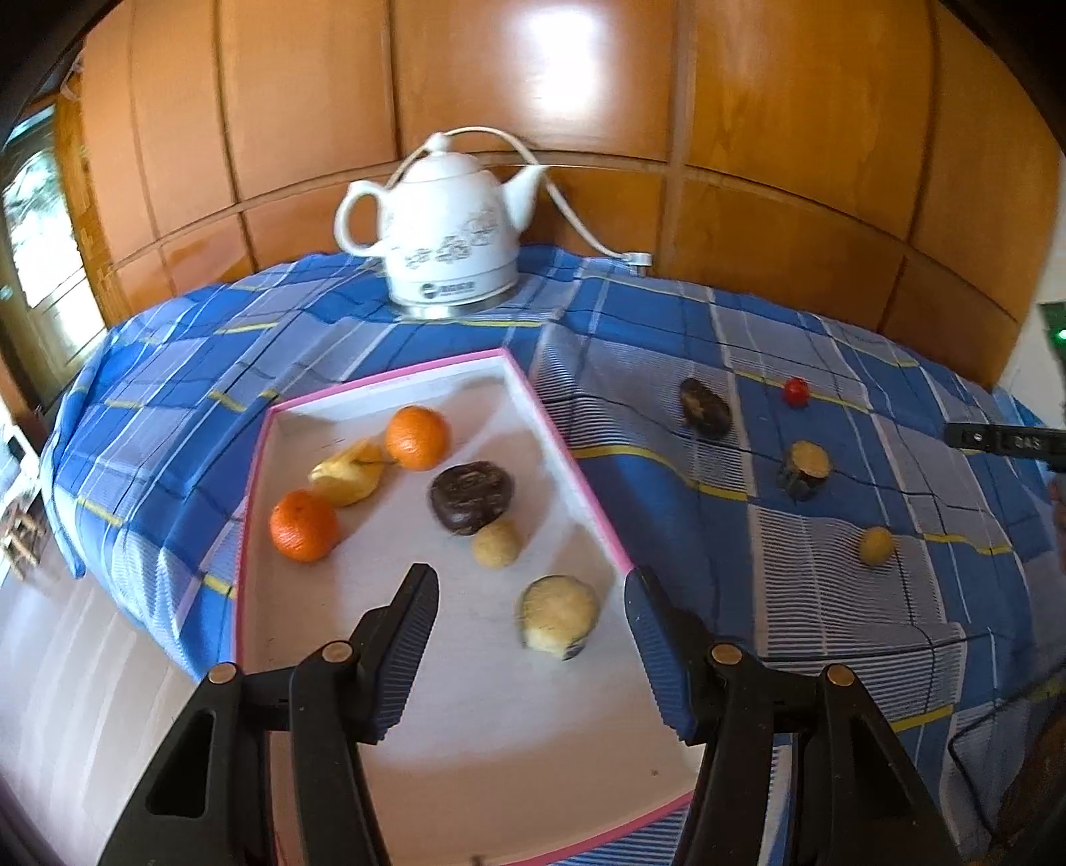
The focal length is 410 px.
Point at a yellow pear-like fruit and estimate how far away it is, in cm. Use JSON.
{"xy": [350, 476], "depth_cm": 21.9}
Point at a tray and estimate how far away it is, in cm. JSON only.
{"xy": [516, 753], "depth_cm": 14.2}
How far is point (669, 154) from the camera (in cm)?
38.9
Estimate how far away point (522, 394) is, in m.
0.269
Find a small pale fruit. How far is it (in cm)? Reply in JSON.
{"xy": [498, 545], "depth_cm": 19.3}
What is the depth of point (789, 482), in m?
0.238
